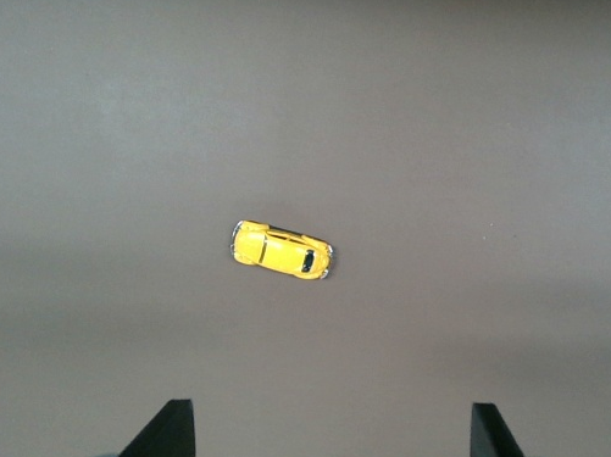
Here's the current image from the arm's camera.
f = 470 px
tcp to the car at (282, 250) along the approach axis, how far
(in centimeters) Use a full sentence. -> In the gripper's forward direction, the gap from the tips to the car at (282, 250) measures 34.0cm.
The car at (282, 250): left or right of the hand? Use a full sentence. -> With the gripper as reference, the car at (282, 250) sits to the left.
